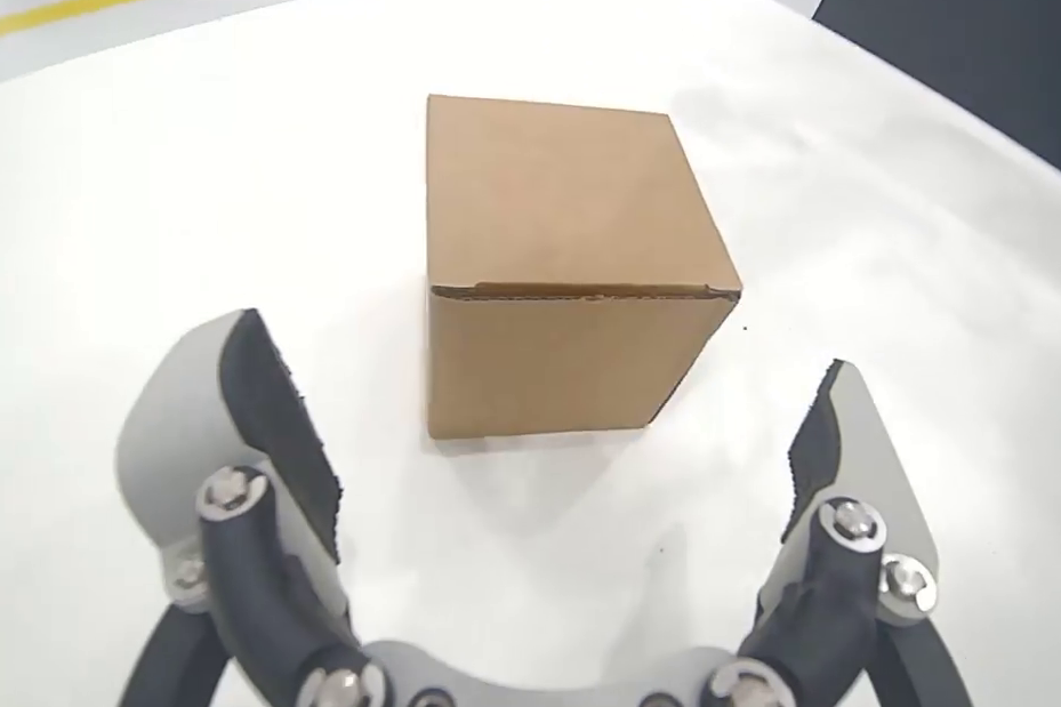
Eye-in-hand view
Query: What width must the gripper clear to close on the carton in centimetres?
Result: 8.2 cm
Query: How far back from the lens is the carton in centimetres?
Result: 14.0 cm
